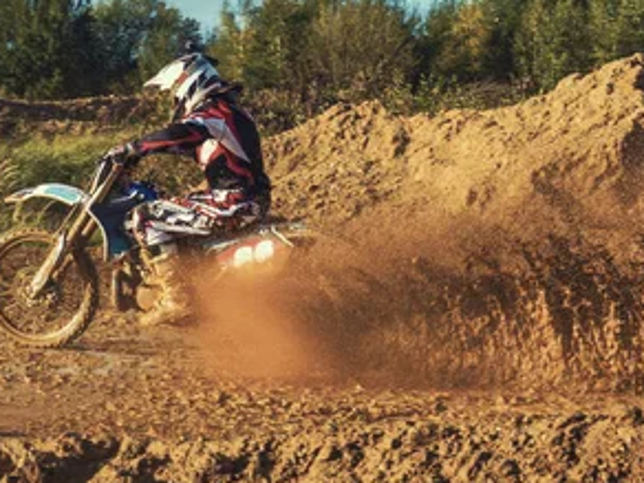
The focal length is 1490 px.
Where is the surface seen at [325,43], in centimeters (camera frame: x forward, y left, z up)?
(2821, -6, 376)

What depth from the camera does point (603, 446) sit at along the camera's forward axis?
18.3 ft

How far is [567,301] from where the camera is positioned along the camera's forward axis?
30.8 ft

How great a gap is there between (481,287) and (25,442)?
12.0 ft

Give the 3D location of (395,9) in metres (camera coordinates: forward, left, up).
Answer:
(30.12, -1.50, 4.70)

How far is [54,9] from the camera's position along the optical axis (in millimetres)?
34031

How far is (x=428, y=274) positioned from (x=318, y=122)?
8.48 meters

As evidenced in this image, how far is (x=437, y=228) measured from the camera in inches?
399

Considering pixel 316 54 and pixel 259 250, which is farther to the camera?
pixel 316 54

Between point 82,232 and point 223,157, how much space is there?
112cm

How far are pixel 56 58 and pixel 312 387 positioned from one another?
27.2 meters

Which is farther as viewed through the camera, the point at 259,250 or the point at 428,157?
the point at 428,157

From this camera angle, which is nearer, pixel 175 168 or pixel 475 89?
pixel 175 168

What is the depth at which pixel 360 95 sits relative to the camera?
24804 millimetres

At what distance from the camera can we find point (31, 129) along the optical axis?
23.9 m

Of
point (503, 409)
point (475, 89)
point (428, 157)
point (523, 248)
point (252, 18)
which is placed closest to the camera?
point (503, 409)

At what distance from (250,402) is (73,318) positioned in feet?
6.39

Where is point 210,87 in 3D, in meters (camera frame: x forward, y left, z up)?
(9.04, 0.67, 0.93)

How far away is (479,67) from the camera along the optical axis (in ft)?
101

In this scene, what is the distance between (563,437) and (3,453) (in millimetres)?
2561

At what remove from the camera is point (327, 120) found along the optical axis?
1778 cm

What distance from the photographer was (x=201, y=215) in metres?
9.11

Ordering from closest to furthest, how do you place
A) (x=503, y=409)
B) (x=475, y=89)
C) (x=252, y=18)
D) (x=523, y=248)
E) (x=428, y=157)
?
1. (x=503, y=409)
2. (x=523, y=248)
3. (x=428, y=157)
4. (x=475, y=89)
5. (x=252, y=18)
